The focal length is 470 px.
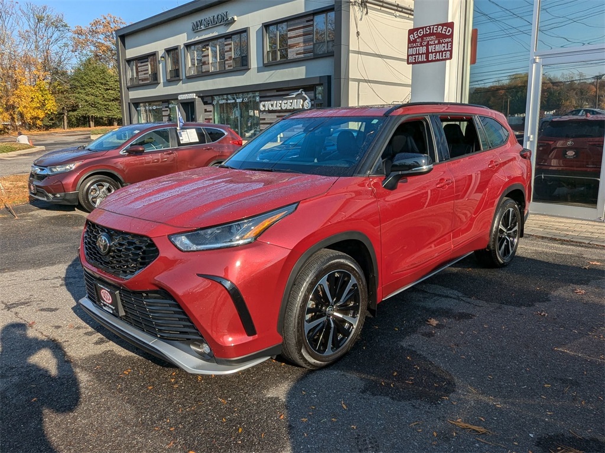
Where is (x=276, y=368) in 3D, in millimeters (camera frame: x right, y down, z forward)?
(-187, 1014, 3320)

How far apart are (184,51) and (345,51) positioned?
39.9ft

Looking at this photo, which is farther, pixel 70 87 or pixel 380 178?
pixel 70 87

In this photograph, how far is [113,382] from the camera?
10.3ft

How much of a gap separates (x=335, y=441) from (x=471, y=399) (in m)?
0.95

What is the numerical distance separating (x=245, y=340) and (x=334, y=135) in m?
2.05

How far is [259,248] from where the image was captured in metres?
2.77

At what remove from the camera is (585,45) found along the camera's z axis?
26.0 feet

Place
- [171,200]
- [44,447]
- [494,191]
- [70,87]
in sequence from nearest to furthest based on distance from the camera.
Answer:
1. [44,447]
2. [171,200]
3. [494,191]
4. [70,87]

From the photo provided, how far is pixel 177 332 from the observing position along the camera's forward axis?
2789 mm

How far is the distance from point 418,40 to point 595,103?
12.7ft

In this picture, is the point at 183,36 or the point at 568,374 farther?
the point at 183,36

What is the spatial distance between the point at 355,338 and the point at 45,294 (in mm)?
3326

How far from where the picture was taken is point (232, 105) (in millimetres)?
23172

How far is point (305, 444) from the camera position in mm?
2521

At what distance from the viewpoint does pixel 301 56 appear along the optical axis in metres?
18.8

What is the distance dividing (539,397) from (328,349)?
1362mm

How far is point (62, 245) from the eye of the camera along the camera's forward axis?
683 centimetres

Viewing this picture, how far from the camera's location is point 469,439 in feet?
8.31

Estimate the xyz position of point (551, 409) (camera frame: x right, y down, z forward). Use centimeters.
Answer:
(150, 110, 281)

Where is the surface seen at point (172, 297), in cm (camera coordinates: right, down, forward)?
(-76, 42, 273)

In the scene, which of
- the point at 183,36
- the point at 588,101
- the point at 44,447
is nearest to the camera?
the point at 44,447

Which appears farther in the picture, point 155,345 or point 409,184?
point 409,184
